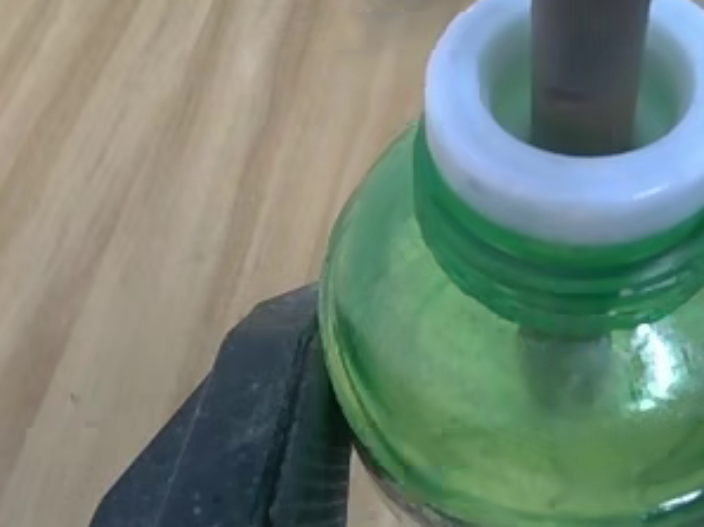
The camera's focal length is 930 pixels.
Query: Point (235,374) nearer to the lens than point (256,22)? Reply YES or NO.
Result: YES
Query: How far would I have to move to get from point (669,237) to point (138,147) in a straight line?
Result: 19.5 cm
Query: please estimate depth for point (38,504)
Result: 20.0 cm
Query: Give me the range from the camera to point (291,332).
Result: 8.0 cm
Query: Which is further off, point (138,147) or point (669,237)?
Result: point (138,147)
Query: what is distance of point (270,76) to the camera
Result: 24.6 cm
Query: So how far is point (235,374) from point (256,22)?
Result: 19.5 cm
